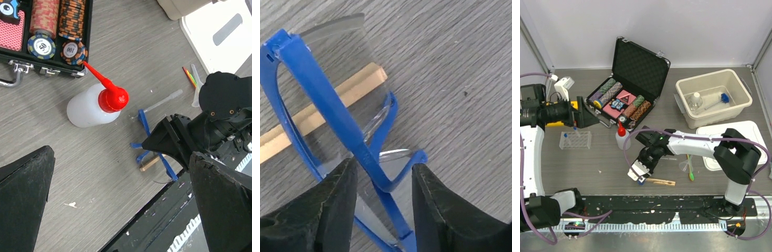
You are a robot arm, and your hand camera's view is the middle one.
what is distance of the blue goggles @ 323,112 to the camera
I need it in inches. Approx. 4.0 inches.
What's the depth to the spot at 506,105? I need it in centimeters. Approx. 18.5 centimeters.
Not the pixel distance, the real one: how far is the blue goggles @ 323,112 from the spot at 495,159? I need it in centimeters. Approx. 13.0 centimeters.
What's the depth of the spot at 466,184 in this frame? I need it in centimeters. Approx. 19.2 centimeters.
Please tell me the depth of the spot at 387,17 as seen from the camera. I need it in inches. Approx. 6.1 inches.
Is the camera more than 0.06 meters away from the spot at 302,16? Yes.
